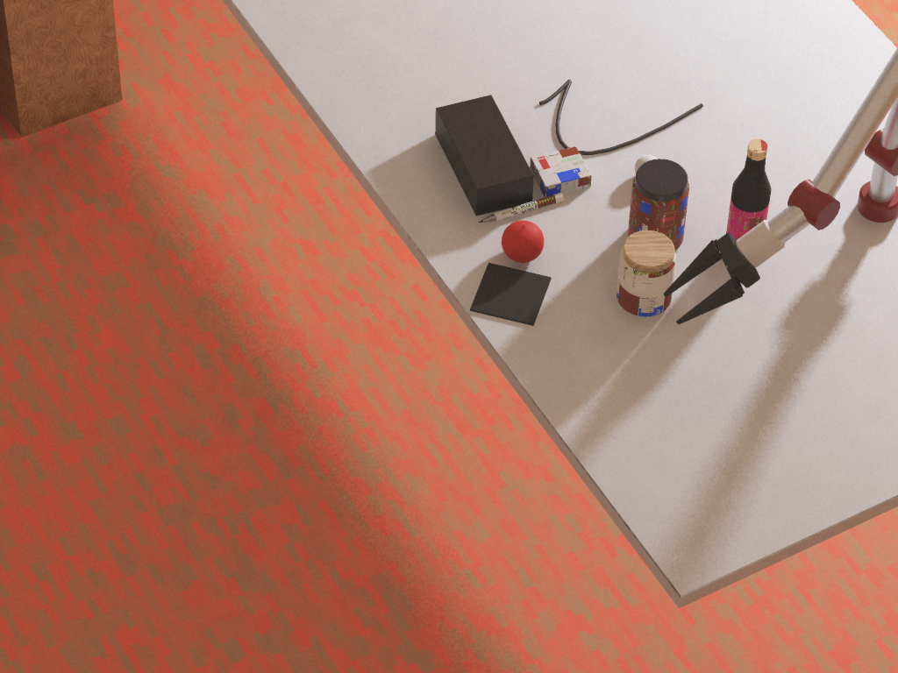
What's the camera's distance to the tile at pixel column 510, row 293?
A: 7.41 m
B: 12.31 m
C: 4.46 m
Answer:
C
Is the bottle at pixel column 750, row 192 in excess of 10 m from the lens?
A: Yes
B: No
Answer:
B
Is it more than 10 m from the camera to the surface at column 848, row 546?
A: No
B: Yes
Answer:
A
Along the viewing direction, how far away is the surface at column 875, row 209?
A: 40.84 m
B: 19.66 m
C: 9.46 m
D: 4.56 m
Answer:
D
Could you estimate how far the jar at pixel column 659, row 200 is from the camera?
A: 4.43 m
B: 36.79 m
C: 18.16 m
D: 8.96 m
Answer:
A
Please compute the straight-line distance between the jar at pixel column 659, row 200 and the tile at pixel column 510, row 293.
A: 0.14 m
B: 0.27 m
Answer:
B
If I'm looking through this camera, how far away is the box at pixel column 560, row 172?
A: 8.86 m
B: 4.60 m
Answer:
B
